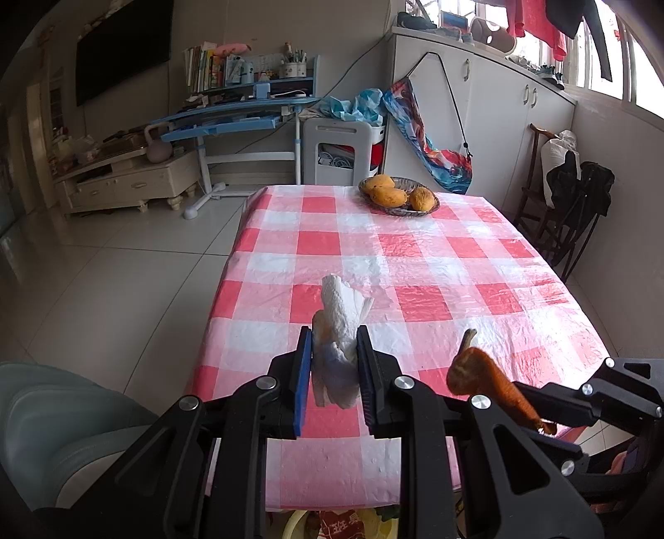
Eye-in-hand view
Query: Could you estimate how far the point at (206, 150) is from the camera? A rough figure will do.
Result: 1.35 meters or so.
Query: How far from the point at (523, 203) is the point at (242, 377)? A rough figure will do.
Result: About 1.67 meters.
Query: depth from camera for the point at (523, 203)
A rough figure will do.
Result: Somewhere near 1.19 meters.
